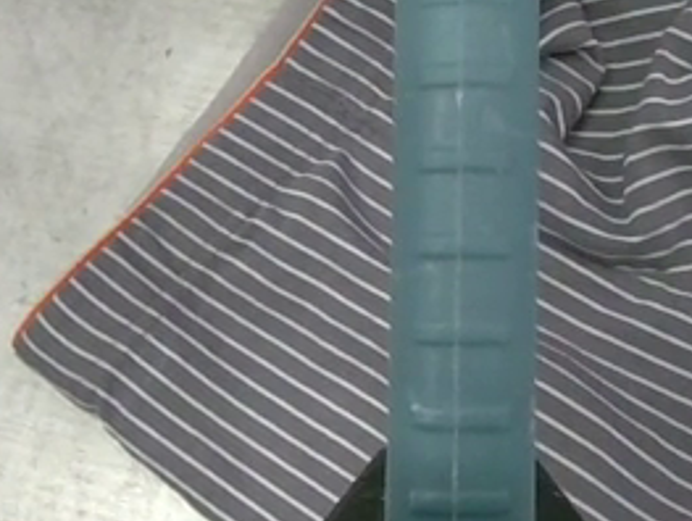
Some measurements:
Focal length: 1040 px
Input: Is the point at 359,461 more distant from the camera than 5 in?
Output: Yes.
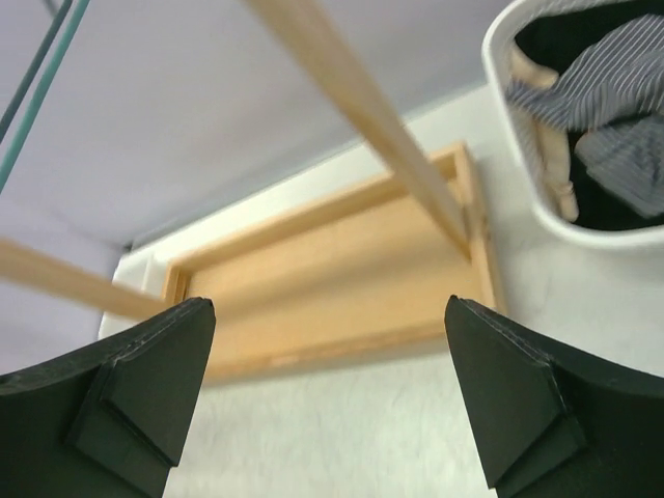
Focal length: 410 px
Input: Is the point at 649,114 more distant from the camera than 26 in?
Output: No.
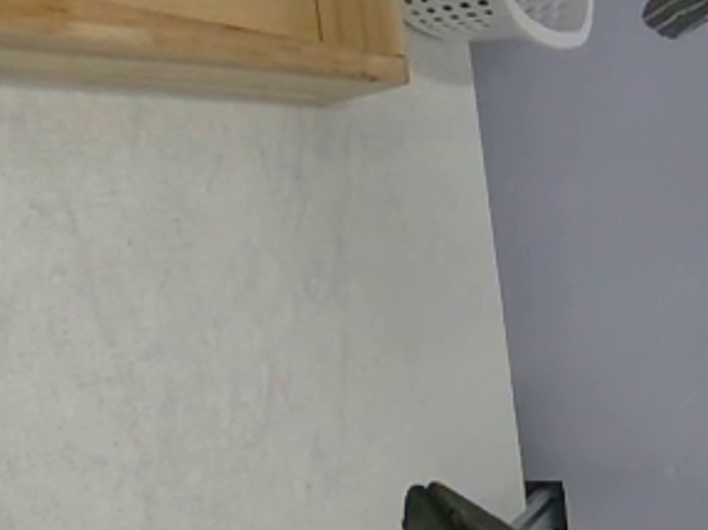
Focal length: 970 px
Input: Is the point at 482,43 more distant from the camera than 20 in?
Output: Yes.
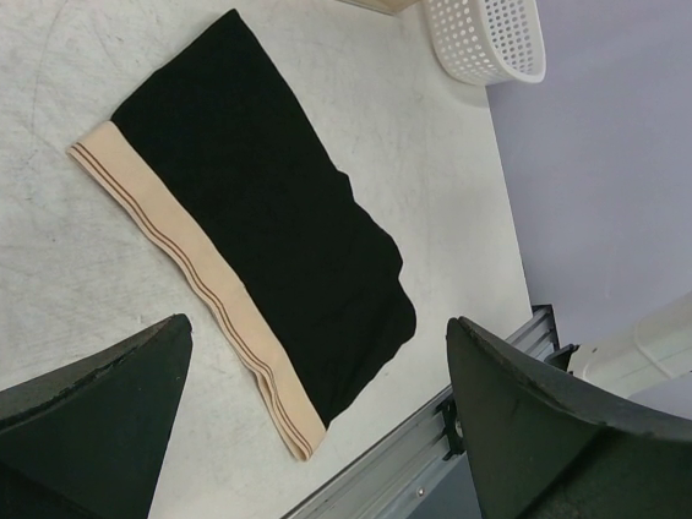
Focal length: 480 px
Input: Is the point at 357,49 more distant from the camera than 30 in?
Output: No.
